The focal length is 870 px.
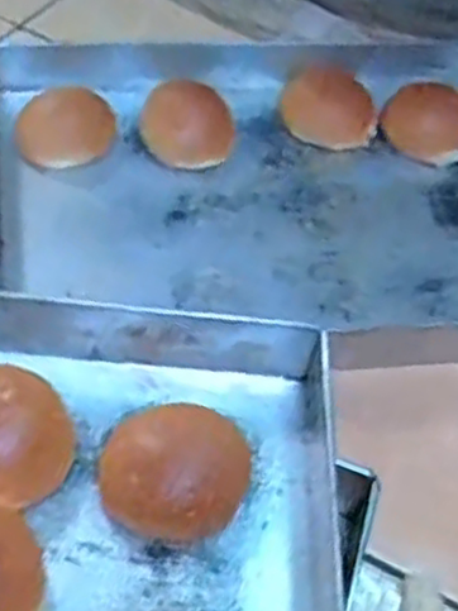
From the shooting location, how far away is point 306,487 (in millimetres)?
592

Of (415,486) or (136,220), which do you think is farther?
(136,220)

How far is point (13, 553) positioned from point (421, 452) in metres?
0.36

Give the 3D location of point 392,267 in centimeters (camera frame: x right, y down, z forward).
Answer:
(15.4, -3.5, 84.8)

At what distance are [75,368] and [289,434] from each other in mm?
165

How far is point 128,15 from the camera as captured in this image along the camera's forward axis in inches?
44.65

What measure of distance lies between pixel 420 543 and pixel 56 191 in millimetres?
457

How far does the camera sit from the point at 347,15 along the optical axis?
1.06 metres

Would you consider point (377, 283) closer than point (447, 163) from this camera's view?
Yes

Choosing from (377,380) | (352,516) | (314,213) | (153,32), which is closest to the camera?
(352,516)

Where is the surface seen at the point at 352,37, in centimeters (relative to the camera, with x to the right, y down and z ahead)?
(14.0, -30.8, 105.0)

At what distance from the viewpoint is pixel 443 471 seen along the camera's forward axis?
0.71 metres

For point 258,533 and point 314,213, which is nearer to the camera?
point 258,533

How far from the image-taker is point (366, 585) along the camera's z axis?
2.026ft

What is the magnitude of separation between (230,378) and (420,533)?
0.19 meters

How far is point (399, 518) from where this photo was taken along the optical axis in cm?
67.9

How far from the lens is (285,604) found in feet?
1.74

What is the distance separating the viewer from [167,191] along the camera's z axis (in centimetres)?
88.0

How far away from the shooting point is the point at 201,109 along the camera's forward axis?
905 mm

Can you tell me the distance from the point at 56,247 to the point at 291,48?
1.225ft

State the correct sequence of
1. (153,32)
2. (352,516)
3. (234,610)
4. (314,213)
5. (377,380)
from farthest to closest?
(153,32) > (314,213) > (377,380) > (352,516) > (234,610)

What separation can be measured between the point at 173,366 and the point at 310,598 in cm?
19.9

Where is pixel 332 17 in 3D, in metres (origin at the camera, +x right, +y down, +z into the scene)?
(0.120, -0.338, 1.073)
